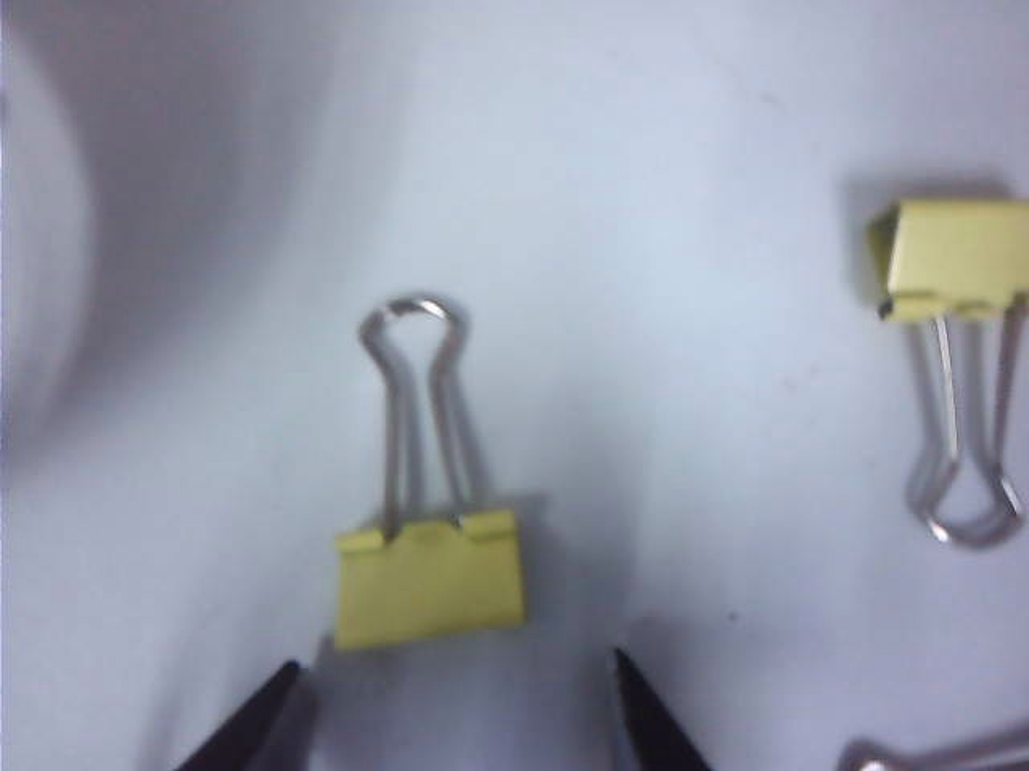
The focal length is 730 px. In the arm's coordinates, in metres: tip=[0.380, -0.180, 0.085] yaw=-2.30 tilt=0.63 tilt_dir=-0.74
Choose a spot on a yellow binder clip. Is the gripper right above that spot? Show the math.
Yellow binder clip: pixel (420, 579)
Spot straight below the gripper: (459, 670)
Error right in the image ≈ -0.005 m
Error up in the image ≈ 0.013 m
Image right, in the arm's axes = (cos(yaw), sin(yaw)) = (cos(-2.30), sin(-2.30)) = (-0.666, -0.746)
Image up, in the arm's axes = (-sin(yaw), cos(yaw)) = (0.746, -0.666)
Move = error right * image right + error up * image up = -0.005 * (-0.666, -0.746) + 0.013 * (0.746, -0.666) = (0.013, -0.005) m
Target = tip + move = (0.380, -0.180) + (0.013, -0.005) = (0.393, -0.185) m
Distance to move = sqrt(0.013^2 + (-0.005)^2) = 0.014 m
Lined up (within 0.02 m)? 0.014 < 0.02, so yes
